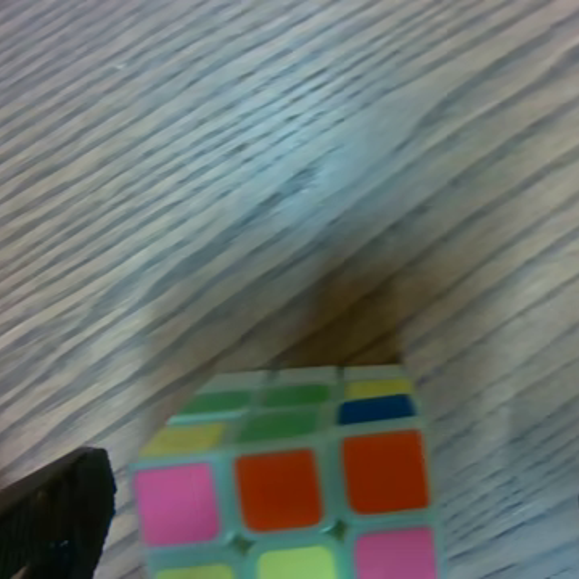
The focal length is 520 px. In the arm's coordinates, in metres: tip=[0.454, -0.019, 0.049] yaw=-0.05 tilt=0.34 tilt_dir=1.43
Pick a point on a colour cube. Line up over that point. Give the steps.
Colour cube: pixel (282, 473)
Where the gripper would land: (338, 478)
Gap right in the image ≈ -0.010 m
Gap up in the image ≈ 0.001 m
Image right, in the arm's axes = (cos(yaw), sin(yaw)) = (cos(-0.05), sin(-0.05)) = (0.999, -0.050)
Image up, in the arm's axes = (-sin(yaw), cos(yaw)) = (0.050, 0.999)
Move = gap right × image right + gap up × image up = -0.010 × (0.999, -0.050) + 0.001 × (0.050, 0.999) = (-0.010, 0.001) m
Target = tip + move = (0.454, -0.019) + (-0.010, 0.001) = (0.444, -0.018) m
Length of the move = √((-0.010)² + 0.001²) = 0.010 m
Lined up before moving (within 0.02 m)? 0.010 < 0.02, so yes
